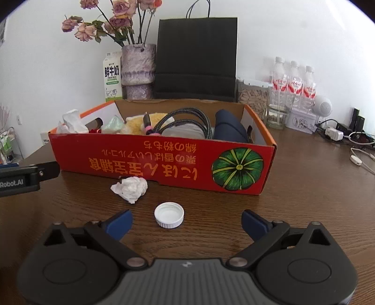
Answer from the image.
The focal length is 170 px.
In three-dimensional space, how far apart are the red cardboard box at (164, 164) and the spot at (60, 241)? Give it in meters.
0.151 m

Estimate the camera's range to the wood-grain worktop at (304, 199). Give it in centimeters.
20.6 cm

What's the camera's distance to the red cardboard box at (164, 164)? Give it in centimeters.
20.7 cm

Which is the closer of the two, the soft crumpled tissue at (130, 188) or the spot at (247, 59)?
The soft crumpled tissue at (130, 188)

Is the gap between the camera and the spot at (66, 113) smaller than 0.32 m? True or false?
True

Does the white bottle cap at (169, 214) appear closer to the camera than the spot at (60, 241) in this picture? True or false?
False

